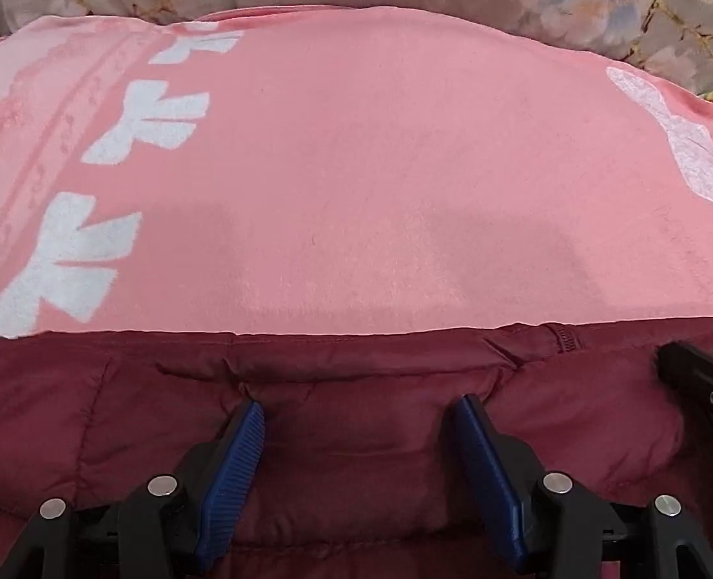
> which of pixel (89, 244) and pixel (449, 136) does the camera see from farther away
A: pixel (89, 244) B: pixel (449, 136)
B
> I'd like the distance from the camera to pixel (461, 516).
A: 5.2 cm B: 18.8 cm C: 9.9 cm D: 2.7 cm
C
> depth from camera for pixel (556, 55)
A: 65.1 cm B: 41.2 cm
B
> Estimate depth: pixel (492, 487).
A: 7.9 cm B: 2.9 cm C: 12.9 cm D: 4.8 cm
A
